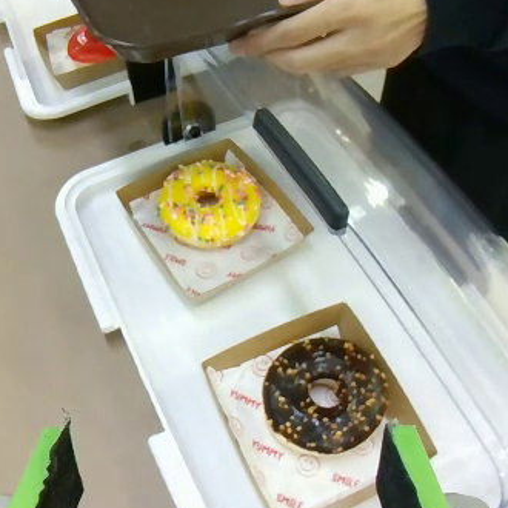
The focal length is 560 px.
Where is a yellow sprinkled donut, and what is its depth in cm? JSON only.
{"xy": [210, 199], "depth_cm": 50.9}
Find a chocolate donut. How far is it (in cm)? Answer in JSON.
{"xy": [330, 430], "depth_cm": 38.4}
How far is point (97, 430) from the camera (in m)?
0.427
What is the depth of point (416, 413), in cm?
39.0
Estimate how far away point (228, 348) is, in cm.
42.5
